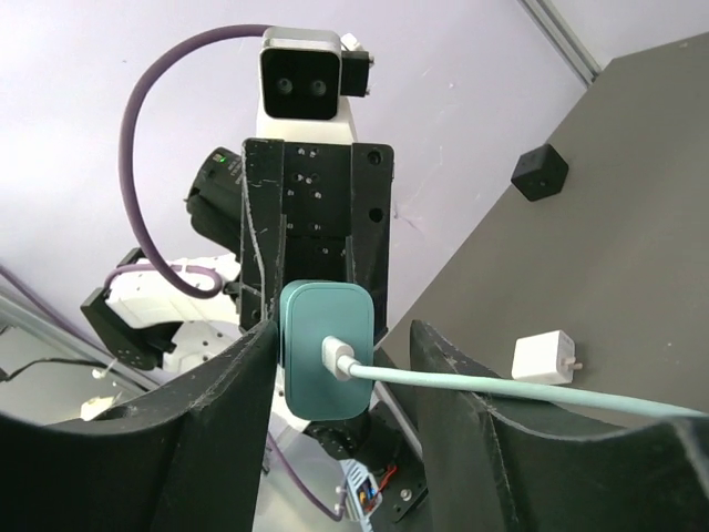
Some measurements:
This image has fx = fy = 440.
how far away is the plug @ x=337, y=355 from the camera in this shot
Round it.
About 13 cm

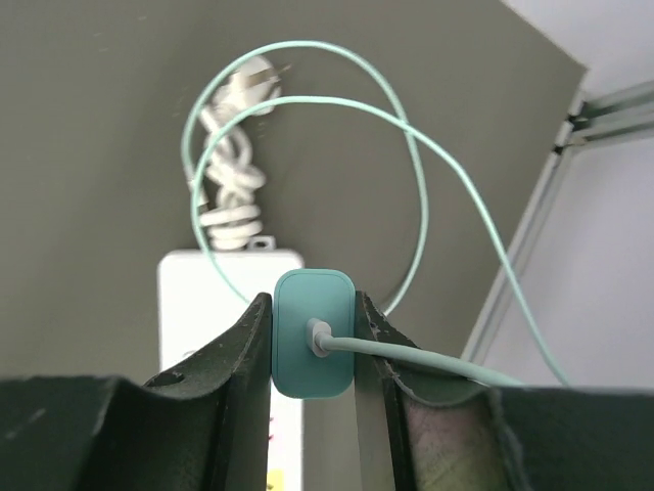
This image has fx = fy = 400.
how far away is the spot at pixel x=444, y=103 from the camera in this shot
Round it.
About 28 cm

